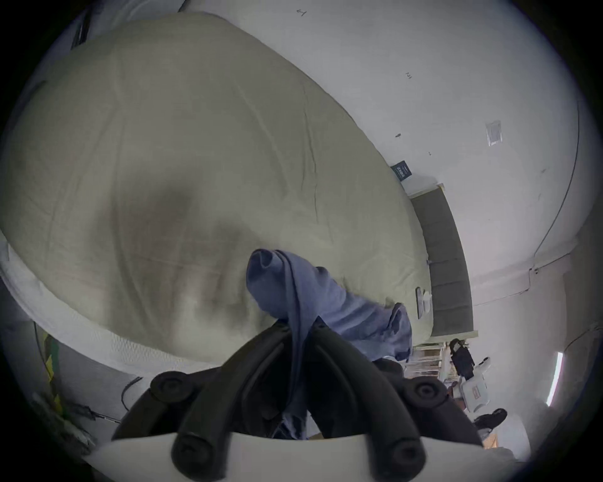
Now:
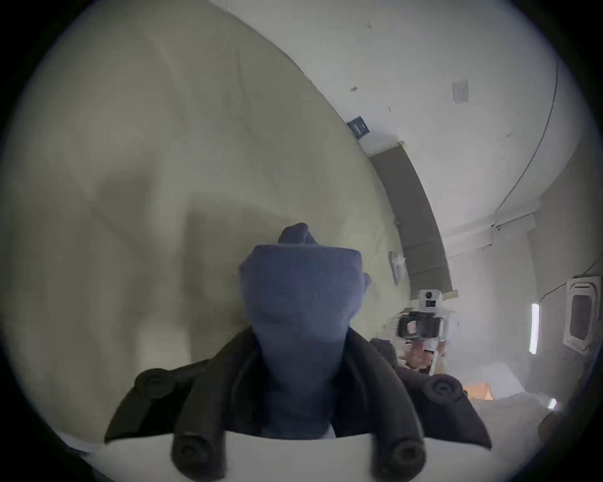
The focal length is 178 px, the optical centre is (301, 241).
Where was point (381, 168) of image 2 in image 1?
[420, 208]
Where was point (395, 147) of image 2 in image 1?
[435, 190]
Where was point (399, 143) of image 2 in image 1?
[439, 186]
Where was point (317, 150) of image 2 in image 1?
[359, 197]
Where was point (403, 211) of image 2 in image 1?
[436, 251]
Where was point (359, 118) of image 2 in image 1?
[403, 161]
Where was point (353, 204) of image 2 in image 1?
[385, 240]
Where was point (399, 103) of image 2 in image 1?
[437, 147]
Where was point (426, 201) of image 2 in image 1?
[459, 242]
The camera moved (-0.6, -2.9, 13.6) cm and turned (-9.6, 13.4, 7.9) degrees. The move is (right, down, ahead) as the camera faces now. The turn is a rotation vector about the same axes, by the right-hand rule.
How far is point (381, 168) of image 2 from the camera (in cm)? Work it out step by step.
Same point in image 1: (420, 208)
Lens distortion: too large to triangulate
Depth ≈ 119.3 cm
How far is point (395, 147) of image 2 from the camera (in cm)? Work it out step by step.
Same point in image 1: (435, 190)
Lens distortion: too large to triangulate
Depth ≈ 116.1 cm
